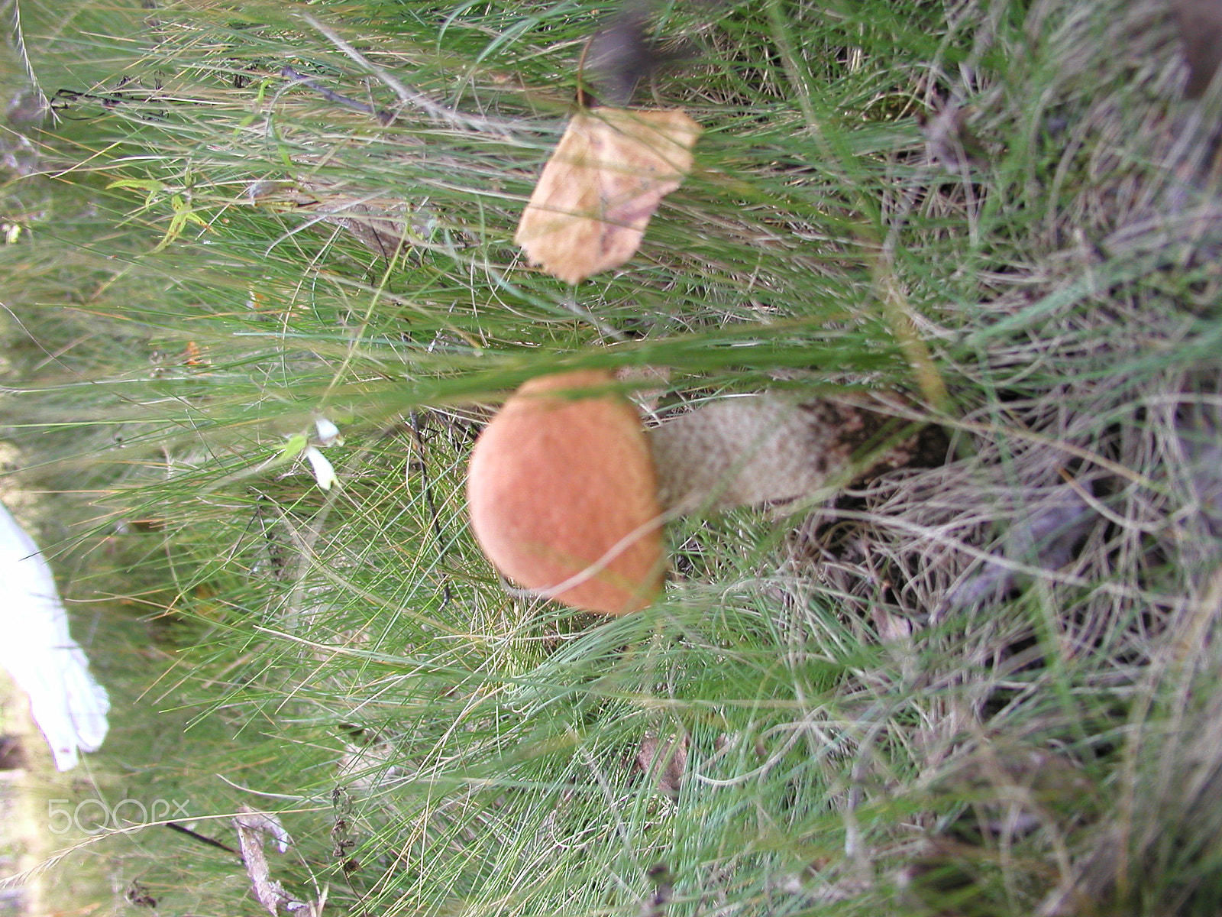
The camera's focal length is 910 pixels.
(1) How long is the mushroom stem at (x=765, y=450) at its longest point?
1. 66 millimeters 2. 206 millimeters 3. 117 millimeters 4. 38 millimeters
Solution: 1
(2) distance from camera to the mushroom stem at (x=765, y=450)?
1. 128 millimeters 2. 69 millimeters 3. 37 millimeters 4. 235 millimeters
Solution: 4
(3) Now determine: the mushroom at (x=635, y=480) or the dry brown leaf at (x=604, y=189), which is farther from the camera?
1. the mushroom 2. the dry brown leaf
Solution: 2
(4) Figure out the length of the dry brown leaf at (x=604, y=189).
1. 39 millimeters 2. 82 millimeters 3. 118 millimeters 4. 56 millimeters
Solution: 4
